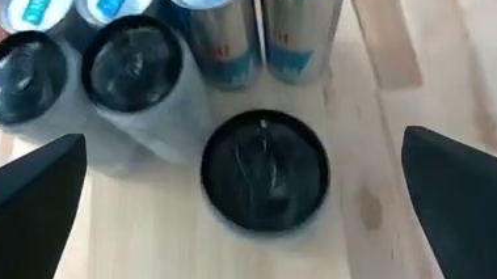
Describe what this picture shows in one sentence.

A gripper's two dark fingers frame a view of several cans, some with black tops, standing on a light wooden surface.

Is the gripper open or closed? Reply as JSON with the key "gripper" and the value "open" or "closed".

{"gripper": "open"}

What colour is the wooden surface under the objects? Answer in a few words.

Light tan

